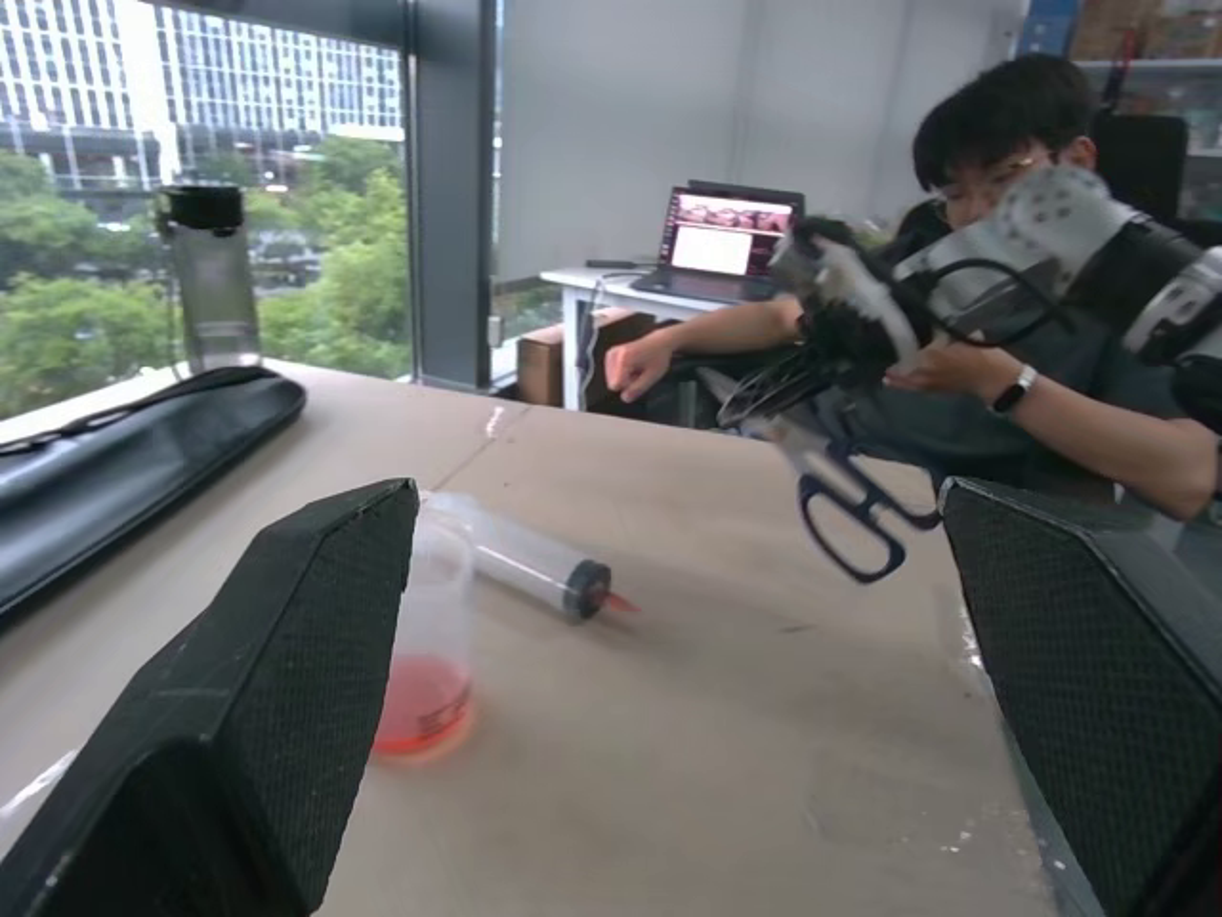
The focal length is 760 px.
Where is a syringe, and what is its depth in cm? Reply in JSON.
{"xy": [537, 564], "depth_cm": 44.3}
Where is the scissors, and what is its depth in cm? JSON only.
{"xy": [799, 440], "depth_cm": 44.5}
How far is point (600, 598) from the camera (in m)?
0.433
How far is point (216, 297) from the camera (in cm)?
64.5
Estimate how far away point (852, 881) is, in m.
0.282
